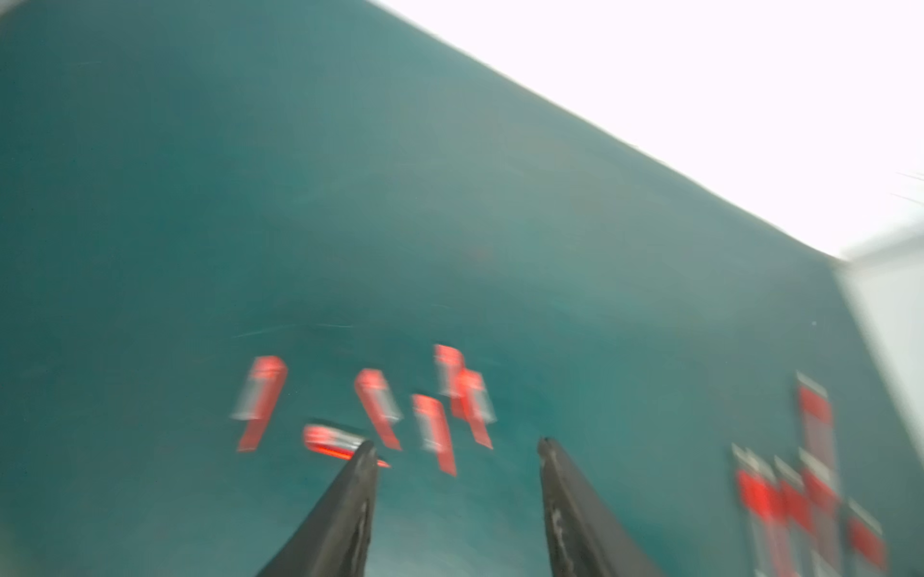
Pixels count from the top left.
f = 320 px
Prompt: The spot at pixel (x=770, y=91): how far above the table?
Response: 13.1 centimeters

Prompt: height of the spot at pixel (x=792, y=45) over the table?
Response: 17.4 centimeters

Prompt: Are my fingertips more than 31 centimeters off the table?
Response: no

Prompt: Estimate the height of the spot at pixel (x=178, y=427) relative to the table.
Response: 0.0 centimeters

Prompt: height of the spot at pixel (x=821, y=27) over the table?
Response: 19.7 centimeters

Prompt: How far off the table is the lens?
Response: 24.3 centimeters

